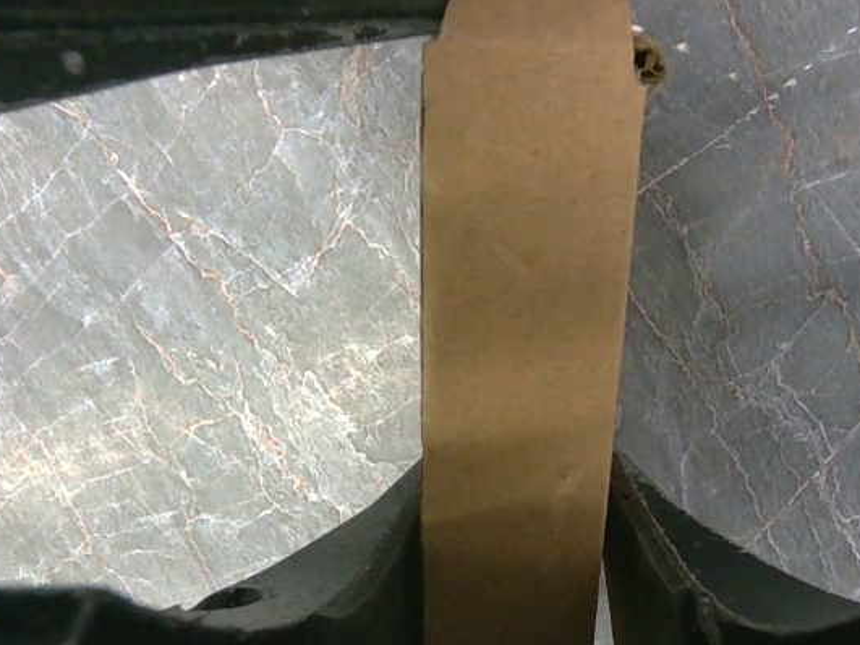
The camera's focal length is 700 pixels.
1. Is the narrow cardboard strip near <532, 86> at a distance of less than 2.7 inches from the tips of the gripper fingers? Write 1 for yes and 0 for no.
0
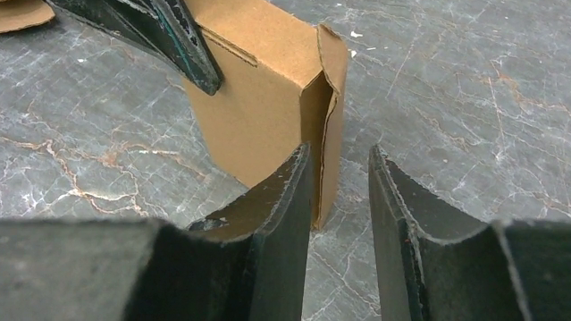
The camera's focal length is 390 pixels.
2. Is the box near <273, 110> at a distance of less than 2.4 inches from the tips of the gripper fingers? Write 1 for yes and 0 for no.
1
